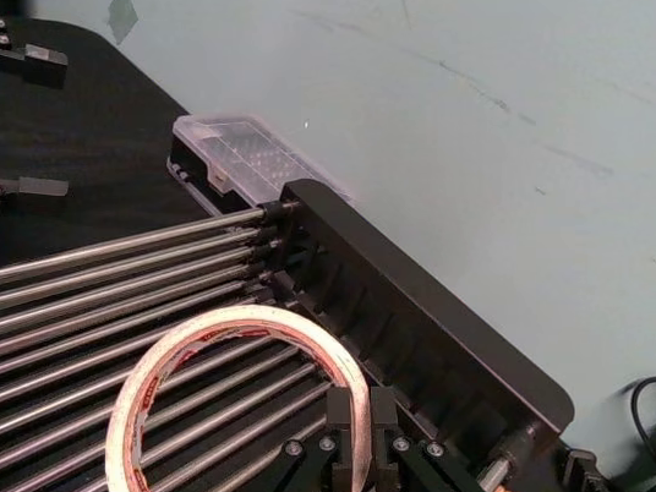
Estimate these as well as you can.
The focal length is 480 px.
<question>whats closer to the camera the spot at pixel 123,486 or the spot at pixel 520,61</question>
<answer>spot at pixel 123,486</answer>
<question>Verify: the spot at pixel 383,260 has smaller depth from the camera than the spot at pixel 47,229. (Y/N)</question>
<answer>Y</answer>
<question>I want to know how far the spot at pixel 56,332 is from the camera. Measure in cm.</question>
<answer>25.3</answer>
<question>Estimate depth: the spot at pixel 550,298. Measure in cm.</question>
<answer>32.0</answer>
